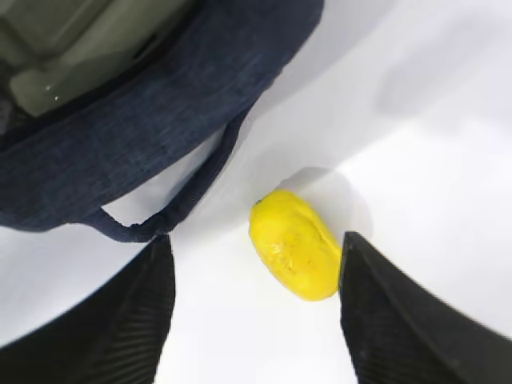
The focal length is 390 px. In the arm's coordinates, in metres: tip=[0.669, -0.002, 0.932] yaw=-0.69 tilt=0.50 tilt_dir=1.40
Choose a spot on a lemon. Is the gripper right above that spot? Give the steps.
Lemon: pixel (296, 246)
Spot straight below the gripper: (300, 220)
Error right in the image: about -0.002 m
Error up in the image: about -0.015 m
Image right, in the arm's axes = (cos(yaw), sin(yaw)) = (cos(-0.69), sin(-0.69)) = (0.771, -0.637)
Image up, in the arm's axes = (-sin(yaw), cos(yaw)) = (0.637, 0.771)
Move = error right * image right + error up * image up = -0.002 * (0.771, -0.637) + (-0.015) * (0.637, 0.771) = (-0.011, -0.010) m
Target = tip + move = (0.669, -0.002) + (-0.011, -0.010) = (0.658, -0.012) m
Distance to move = sqrt((-0.011)^2 + (-0.010)^2) = 0.015 m
Lined up (within 0.02 m)? 0.015 < 0.02, so yes
